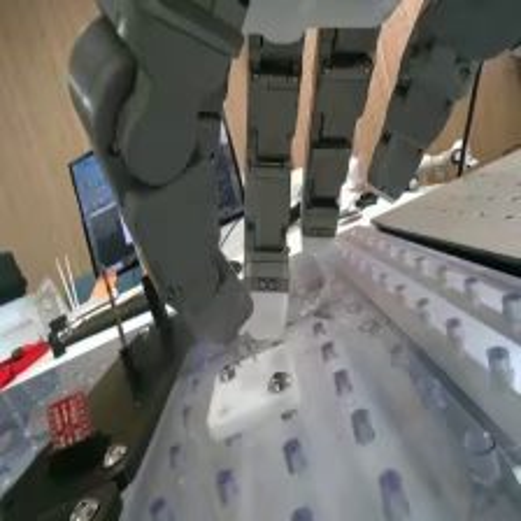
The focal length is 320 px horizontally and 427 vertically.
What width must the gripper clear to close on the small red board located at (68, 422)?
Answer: 1.8 centimetres
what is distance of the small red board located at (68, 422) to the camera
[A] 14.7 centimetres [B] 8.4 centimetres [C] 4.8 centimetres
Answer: A
